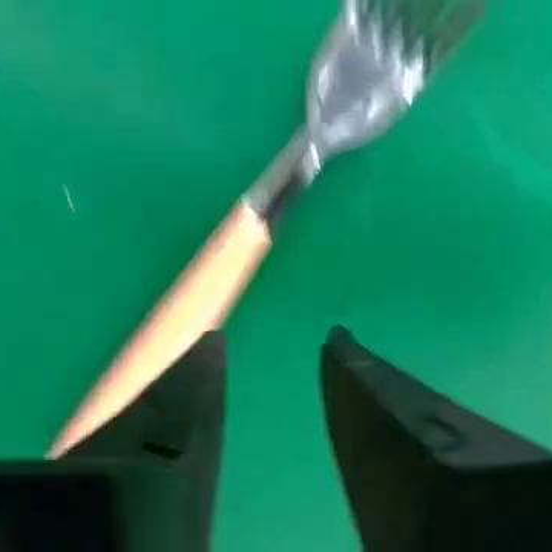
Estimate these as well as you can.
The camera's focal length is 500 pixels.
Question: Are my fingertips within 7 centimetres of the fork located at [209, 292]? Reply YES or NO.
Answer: YES

